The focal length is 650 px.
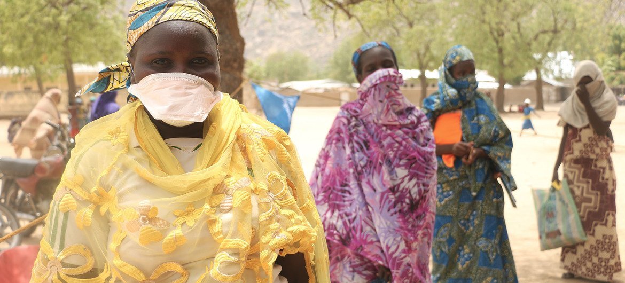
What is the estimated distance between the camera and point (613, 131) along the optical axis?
2328 cm

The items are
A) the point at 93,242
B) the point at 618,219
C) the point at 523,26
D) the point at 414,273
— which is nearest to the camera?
the point at 93,242

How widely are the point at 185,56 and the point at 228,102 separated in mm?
292

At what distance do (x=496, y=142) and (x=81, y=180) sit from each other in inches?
164

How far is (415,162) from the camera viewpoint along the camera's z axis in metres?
4.38

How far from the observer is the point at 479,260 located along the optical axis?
205 inches

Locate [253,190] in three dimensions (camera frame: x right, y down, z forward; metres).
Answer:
(-0.17, 0.14, 1.84)

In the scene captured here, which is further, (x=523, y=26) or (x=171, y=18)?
(x=523, y=26)

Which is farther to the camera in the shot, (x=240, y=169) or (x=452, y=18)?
(x=452, y=18)

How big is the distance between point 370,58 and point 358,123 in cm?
47

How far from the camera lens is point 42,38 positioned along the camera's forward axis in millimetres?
21578

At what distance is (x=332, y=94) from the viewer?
53.2 m

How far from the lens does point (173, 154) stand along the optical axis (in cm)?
185

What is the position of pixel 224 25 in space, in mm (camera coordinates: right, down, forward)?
(-701, -917, 5129)

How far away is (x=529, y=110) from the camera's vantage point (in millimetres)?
21562

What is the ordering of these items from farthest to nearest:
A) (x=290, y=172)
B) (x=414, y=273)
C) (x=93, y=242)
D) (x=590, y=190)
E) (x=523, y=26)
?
(x=523, y=26) > (x=590, y=190) > (x=414, y=273) > (x=290, y=172) > (x=93, y=242)

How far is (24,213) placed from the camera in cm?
805

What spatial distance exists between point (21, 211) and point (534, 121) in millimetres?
27467

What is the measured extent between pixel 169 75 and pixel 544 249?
541 cm

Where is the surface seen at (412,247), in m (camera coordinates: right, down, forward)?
(0.66, 0.70, 4.28)

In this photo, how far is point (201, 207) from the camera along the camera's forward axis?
5.74 feet

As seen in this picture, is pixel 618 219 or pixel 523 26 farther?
pixel 523 26

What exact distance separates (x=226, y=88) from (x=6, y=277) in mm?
2971
